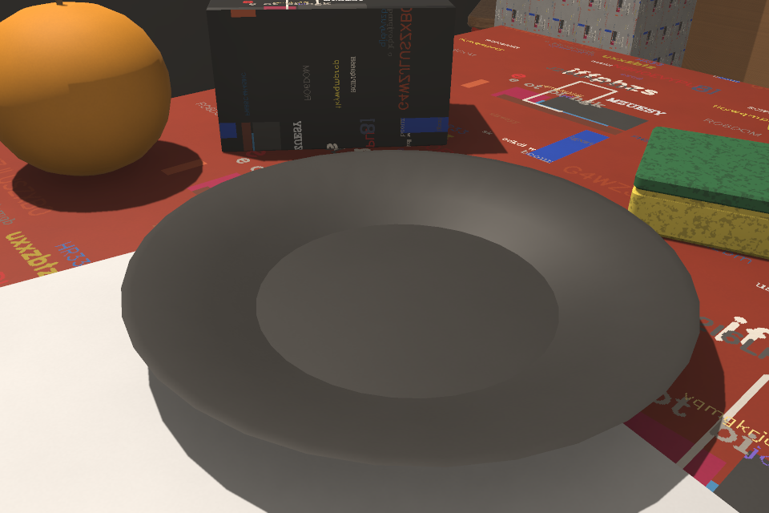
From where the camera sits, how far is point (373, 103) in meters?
0.338

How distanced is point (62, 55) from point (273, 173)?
0.093m

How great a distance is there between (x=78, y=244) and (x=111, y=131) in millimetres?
52

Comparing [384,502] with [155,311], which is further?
[155,311]

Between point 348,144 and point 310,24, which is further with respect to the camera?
point 348,144

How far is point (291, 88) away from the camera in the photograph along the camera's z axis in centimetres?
33.0

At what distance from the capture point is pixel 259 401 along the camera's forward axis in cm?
16.9

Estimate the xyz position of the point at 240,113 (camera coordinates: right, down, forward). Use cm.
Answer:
(-6.9, -6.9, 33.3)

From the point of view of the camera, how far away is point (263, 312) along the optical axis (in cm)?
21.9

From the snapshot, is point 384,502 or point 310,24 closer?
point 384,502

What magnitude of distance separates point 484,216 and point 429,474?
124 millimetres

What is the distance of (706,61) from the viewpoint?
1.990 metres

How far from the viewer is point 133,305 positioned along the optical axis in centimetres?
19.5

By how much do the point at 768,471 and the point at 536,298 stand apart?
0.082 metres

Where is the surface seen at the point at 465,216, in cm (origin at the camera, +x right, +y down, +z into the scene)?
(3.1, -1.6, 27.1)

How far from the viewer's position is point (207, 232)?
0.242 m

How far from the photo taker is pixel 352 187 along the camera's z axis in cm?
27.9
